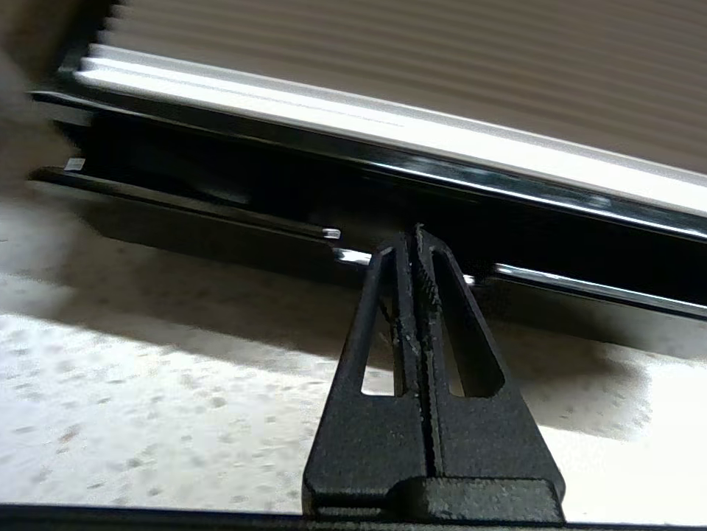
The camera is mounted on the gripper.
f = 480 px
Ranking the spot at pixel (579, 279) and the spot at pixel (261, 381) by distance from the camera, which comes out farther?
spot at pixel (261, 381)
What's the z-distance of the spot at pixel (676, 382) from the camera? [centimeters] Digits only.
17.5
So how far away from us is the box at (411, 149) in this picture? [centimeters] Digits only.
12.5
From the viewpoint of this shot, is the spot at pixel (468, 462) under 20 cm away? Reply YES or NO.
YES.
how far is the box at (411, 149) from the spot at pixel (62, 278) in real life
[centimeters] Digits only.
13.6
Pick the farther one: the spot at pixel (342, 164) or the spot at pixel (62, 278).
spot at pixel (62, 278)
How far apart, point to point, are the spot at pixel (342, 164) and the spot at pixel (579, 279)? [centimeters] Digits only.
7.9
